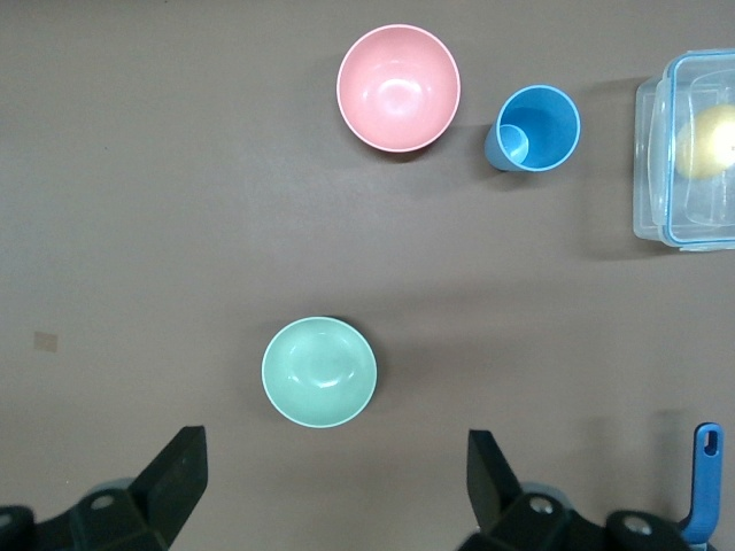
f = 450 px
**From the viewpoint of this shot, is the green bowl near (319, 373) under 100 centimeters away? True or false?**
True

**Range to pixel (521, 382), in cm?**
57.6 centimeters

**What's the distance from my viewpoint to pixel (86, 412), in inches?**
22.9 inches

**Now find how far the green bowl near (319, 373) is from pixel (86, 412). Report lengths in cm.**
31.5 centimeters

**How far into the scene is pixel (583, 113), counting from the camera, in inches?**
21.2 inches

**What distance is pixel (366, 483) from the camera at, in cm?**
59.3 centimeters

